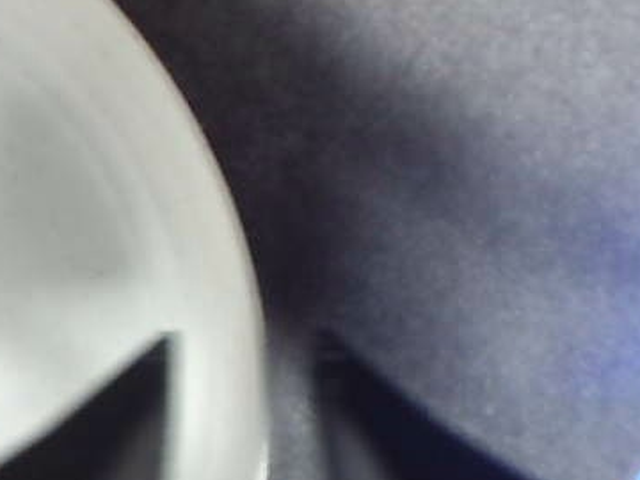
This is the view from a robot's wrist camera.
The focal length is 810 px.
The spot at (x=107, y=333) — depth? No need to be exact. Tell me briefly.
Answer:
The depth is 15 cm.
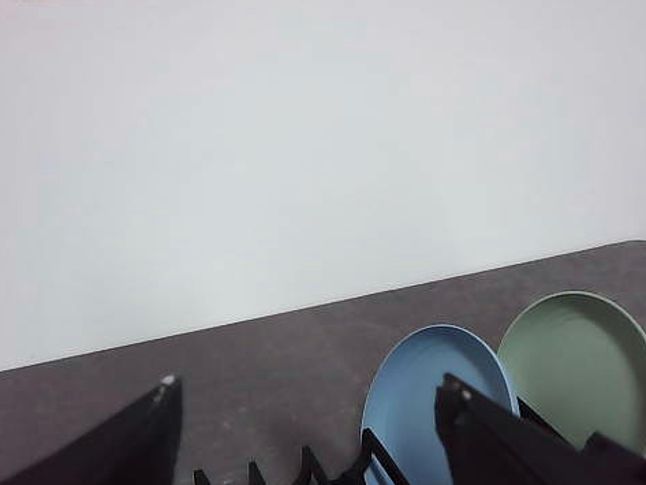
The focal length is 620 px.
The spot at (x=593, y=246) — depth? No need to be exact. Tell me briefly.
Answer:
The depth is 116 cm.
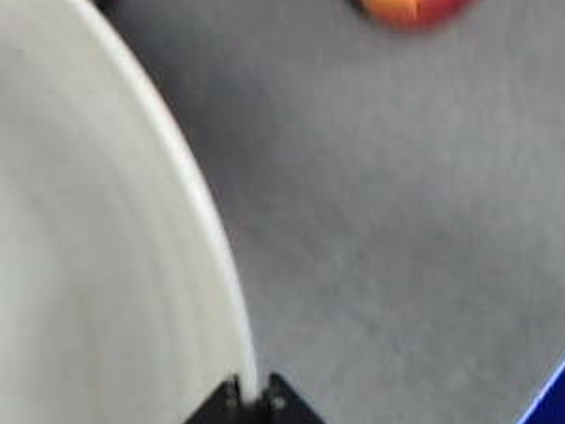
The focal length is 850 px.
The spot at (x=257, y=264) — depth? No need to be exact. Tell me briefly.
Answer:
The depth is 43 cm.
